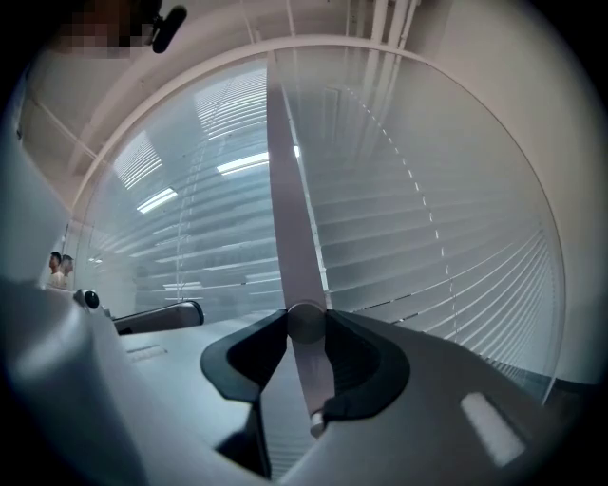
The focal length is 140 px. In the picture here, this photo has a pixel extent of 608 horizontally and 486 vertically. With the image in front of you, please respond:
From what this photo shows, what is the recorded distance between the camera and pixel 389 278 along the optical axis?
0.154 metres

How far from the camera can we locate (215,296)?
168 millimetres

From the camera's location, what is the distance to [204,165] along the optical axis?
0.777 feet

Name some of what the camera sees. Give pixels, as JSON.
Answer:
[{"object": "thin grey wand", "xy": [288, 217]}]

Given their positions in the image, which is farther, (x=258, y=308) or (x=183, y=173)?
(x=183, y=173)

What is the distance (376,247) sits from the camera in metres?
0.165

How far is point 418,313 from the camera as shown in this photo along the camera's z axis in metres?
0.137

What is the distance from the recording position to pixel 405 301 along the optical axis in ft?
0.473

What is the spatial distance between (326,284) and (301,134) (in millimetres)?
252

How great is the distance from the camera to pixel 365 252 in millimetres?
164

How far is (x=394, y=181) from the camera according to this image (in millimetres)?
190

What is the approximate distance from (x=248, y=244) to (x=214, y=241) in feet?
0.189

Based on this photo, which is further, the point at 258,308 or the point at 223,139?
the point at 223,139

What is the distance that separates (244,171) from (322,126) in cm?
16.9

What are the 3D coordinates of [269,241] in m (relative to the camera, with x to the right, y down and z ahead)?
(-0.046, 0.002, 0.183)

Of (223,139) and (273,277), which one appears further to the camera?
(223,139)

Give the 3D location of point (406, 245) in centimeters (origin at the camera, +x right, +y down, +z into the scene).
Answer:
(13.1, 0.7, 16.3)

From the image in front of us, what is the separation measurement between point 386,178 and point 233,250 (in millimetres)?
247
